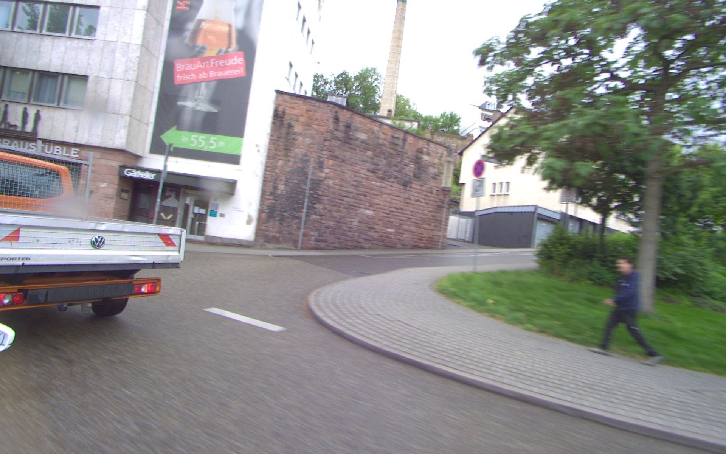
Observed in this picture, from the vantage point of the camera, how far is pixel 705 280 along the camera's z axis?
12791mm

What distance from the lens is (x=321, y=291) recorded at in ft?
26.9

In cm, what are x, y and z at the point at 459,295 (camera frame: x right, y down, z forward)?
(228, 134, 894)

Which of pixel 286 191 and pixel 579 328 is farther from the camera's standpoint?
pixel 286 191

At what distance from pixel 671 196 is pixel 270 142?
16590 mm

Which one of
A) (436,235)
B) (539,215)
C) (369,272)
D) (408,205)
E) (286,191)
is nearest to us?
(369,272)

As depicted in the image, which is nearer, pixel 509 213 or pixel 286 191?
pixel 286 191

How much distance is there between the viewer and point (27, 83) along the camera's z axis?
18.2 meters

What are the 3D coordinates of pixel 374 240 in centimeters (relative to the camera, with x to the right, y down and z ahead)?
(52, 18, 2007)

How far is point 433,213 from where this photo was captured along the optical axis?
22357 mm

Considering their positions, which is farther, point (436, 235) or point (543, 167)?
point (436, 235)

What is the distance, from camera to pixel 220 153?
18.4 m

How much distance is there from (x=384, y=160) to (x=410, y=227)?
405 cm

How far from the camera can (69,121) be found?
692 inches

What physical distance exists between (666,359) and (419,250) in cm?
1522

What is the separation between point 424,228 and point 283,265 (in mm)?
11739

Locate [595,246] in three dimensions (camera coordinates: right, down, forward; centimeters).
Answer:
(900, 34, 1454)

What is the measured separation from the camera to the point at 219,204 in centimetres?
1836

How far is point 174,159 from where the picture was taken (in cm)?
1862

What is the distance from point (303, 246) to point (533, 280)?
10.6m

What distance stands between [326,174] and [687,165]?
14.2 m

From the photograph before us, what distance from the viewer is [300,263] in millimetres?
13183

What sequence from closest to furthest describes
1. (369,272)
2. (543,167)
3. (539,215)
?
1. (543,167)
2. (369,272)
3. (539,215)
